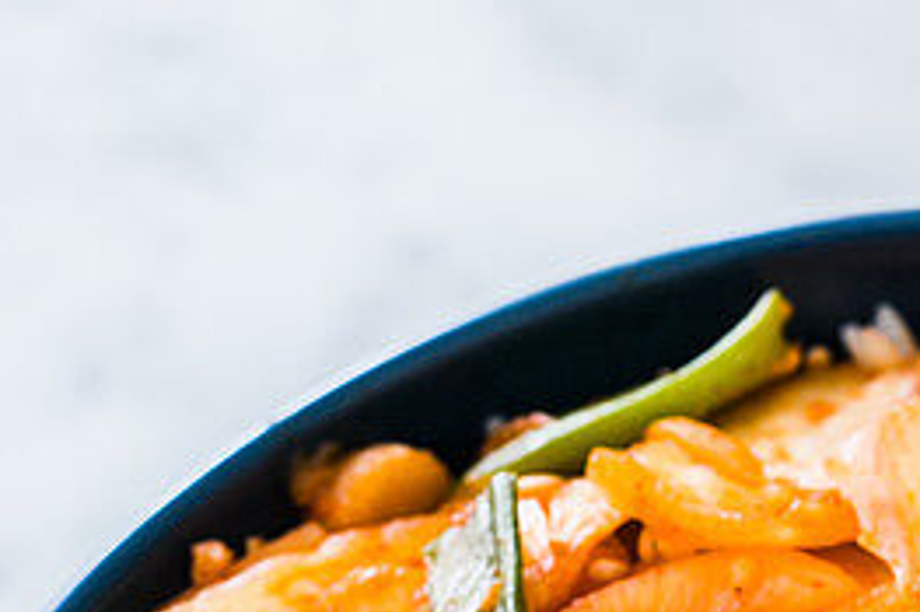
What's the range from the camera to the chopped green onion at (x=655, y=396)? Approximately 470 millimeters.
